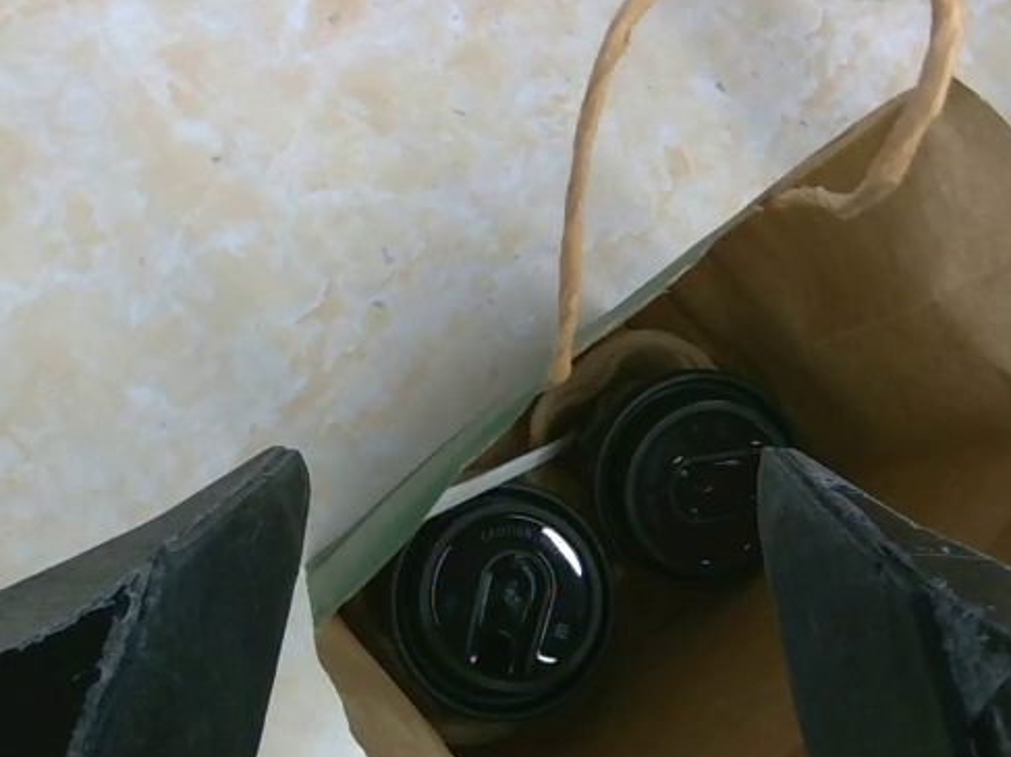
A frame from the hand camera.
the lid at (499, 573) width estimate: 8 cm.
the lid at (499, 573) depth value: 33 cm.
